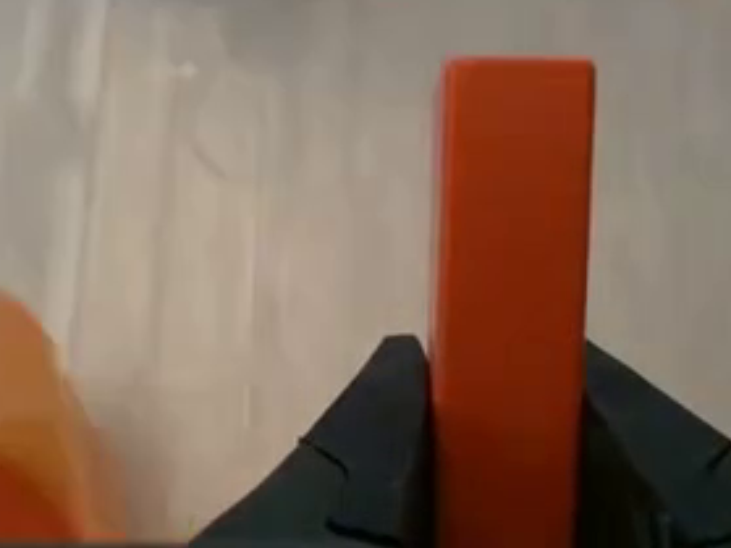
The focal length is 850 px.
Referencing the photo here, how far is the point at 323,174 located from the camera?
0.963 ft

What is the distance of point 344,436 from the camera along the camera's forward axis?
77 millimetres

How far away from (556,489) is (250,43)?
0.855ft

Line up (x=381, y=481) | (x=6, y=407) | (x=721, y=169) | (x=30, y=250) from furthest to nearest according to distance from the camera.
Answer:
(x=721, y=169)
(x=30, y=250)
(x=6, y=407)
(x=381, y=481)

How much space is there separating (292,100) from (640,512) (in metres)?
0.254

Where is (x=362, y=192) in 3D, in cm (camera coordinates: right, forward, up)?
(-0.1, 29.2, 2.8)

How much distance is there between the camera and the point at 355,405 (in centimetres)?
8.5

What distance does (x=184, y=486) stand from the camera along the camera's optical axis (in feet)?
0.839

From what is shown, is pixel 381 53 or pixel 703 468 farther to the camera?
pixel 381 53

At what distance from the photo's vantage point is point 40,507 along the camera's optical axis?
239mm

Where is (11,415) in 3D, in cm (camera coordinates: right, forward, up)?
(-10.4, 25.3, -4.1)

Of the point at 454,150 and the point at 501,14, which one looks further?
the point at 501,14

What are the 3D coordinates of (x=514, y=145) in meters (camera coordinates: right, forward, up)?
(0.014, 0.079, 0.012)

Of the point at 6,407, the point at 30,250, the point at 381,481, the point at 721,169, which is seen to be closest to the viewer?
the point at 381,481

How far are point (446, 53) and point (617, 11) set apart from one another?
0.237 feet

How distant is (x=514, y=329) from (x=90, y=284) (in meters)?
0.221

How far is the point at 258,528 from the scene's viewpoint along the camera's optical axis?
2.46 inches

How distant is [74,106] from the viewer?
29.7 centimetres

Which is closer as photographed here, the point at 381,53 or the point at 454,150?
the point at 454,150

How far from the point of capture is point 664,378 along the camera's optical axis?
0.903 ft

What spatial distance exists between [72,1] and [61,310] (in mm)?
121

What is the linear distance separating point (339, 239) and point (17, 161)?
113mm

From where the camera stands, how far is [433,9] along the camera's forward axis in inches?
12.64
